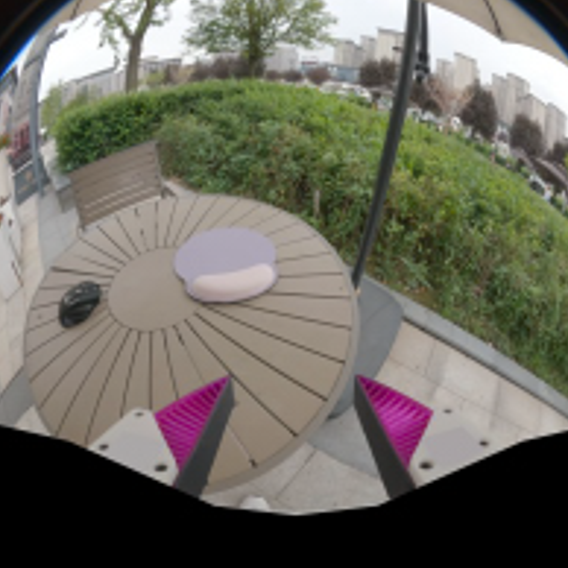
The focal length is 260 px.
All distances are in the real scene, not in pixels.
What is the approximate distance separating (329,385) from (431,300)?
1.464m

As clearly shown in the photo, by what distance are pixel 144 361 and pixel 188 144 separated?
8.451 ft

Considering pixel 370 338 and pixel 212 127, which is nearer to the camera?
pixel 370 338

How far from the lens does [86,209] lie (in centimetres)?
91.0

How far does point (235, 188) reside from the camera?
7.402 ft

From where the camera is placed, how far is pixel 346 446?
2.977ft

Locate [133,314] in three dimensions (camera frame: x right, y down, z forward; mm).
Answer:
(-292, 59, 430)

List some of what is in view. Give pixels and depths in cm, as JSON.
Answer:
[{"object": "hedge", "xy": [408, 177], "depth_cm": 130.8}, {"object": "small black computer mouse", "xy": [80, 303], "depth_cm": 39.1}]

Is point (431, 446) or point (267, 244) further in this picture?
point (267, 244)

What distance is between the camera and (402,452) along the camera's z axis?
0.073 meters

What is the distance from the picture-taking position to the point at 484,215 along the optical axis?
1.090m

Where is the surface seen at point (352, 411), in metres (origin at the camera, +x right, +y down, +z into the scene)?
(0.304, 0.575, 1.025)

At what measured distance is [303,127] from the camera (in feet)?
5.721

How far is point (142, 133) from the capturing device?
268.2cm

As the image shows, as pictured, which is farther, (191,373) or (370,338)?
(370,338)

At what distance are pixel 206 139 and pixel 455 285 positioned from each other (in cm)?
249.6

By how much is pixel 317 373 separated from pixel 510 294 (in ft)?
5.108

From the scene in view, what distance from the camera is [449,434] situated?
0.073 m
